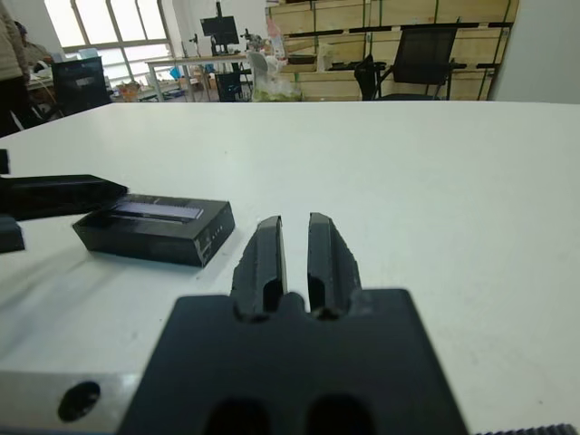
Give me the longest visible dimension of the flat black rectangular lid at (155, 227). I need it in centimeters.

about 12.0 cm

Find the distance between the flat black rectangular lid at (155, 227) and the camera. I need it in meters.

about 0.199 m

